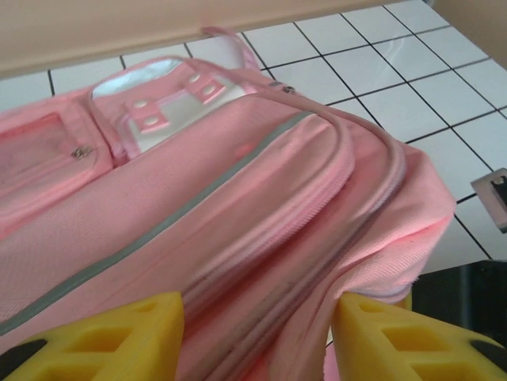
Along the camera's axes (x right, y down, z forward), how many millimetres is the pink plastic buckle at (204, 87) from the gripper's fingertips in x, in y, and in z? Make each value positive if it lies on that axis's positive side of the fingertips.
(-48, -137, 214)

